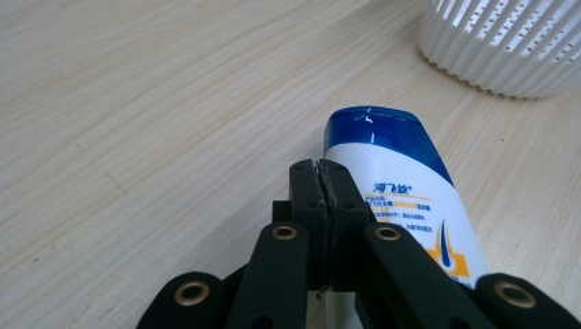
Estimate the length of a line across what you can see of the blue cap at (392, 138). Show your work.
Real span: about 4.3 cm
Edge pixels: (327, 122), (436, 150)
Apparent span = sqrt((436 - 327)^2 + (150 - 122)^2) = 113 px
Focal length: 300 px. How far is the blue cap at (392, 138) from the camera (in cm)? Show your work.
Depth = focal length * real span / apparent span = 300 * 4.3 / 113 = 11.4 cm
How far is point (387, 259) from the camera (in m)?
0.061
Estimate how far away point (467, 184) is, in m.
0.152
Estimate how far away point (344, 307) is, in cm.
8.2
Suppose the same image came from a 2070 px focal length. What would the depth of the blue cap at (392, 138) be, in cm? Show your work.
Depth = focal length * real span / apparent span = 2070 * 4.3 / 113 = 78.8 cm
